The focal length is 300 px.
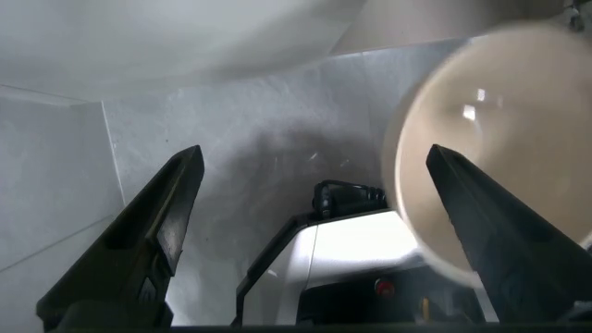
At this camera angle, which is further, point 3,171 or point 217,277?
point 217,277

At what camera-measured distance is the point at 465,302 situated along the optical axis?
0.50m

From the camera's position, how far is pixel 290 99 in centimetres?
64.3

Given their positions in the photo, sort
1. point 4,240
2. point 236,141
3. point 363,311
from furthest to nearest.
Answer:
point 236,141
point 363,311
point 4,240

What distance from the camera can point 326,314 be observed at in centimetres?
47.5

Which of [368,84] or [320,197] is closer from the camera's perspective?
[320,197]

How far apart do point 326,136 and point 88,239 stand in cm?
49.0

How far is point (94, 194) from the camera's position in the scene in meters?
0.55

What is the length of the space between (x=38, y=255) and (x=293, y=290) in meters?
0.36

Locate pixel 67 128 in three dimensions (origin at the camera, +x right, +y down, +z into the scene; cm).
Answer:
(-38.3, -6.9, 50.1)

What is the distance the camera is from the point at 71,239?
47.1cm

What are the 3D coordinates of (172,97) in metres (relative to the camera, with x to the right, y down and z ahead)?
(-0.252, -0.147, 0.616)

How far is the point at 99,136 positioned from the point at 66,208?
174mm

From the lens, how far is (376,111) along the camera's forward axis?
66.8 centimetres

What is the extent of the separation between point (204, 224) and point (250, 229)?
0.10 m

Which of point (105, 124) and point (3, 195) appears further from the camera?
point (105, 124)

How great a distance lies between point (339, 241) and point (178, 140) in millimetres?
398

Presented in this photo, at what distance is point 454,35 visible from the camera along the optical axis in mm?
495

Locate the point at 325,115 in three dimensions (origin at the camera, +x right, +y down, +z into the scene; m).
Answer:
(0.065, -0.118, 0.658)

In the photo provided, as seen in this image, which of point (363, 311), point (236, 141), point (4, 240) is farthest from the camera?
point (236, 141)

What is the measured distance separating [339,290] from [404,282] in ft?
0.36

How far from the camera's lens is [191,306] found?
0.71 metres

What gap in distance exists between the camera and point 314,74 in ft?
2.10
